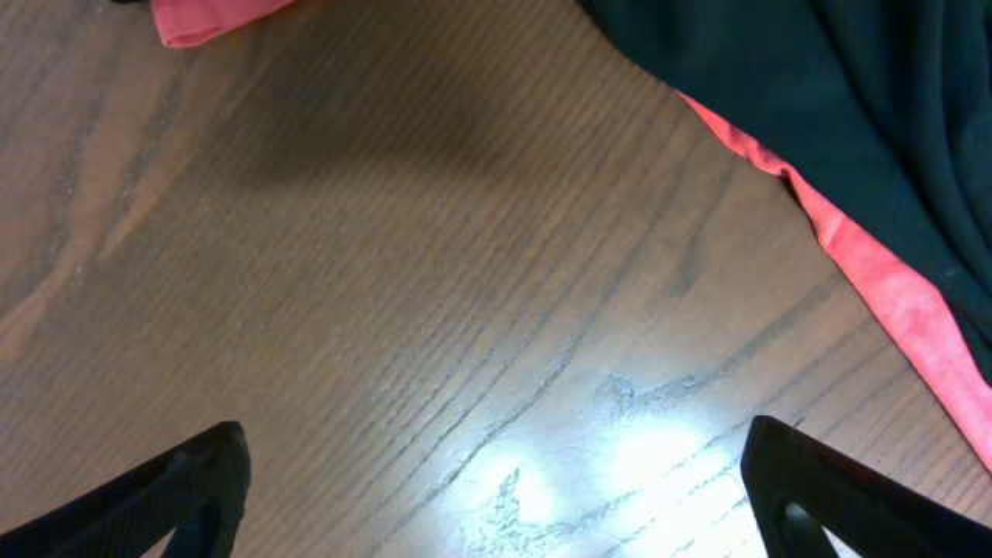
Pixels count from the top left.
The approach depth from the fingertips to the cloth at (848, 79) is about 123 mm.
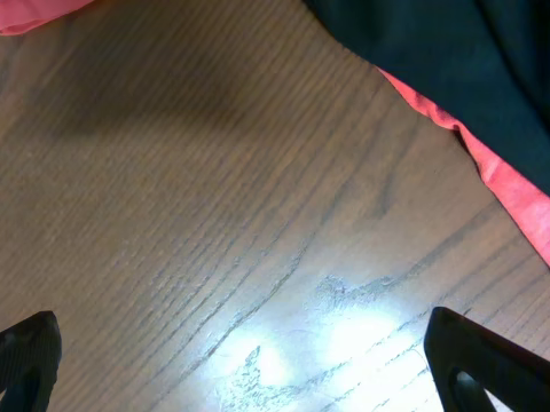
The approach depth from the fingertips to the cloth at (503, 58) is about 123 mm.
